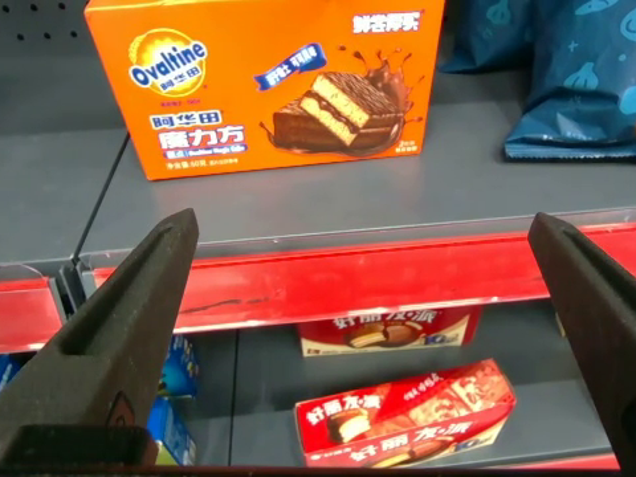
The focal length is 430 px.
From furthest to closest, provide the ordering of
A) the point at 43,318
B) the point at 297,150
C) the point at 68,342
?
the point at 297,150 > the point at 43,318 > the point at 68,342

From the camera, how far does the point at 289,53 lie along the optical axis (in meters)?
0.27

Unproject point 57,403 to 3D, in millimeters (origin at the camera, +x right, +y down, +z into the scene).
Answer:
(-39, 25, 67)

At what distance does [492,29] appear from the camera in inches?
14.45

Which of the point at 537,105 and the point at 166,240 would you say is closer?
the point at 166,240

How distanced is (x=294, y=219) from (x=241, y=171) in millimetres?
68

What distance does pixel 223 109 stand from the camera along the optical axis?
0.936 ft

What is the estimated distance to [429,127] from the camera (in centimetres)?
34.9

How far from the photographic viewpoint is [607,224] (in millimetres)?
269

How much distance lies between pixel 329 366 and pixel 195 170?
39.8 centimetres

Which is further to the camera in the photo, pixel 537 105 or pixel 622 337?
pixel 537 105

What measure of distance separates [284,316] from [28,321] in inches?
5.65

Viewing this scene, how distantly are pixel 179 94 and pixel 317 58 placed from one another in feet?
0.29

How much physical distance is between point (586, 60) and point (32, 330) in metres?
0.39

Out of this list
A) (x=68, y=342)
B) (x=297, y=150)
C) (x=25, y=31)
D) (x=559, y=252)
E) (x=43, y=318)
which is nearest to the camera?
(x=68, y=342)

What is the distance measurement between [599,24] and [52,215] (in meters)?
0.38

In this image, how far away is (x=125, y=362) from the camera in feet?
0.26

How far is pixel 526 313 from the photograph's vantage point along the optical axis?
0.67 m

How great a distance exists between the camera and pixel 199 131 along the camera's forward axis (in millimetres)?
294

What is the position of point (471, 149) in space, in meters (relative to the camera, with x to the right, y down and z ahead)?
(0.118, -0.069, 0.325)

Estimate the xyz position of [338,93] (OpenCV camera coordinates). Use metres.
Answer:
(0.014, -0.097, 0.289)

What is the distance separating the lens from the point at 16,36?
45.6 cm

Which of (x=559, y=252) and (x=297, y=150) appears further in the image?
(x=297, y=150)
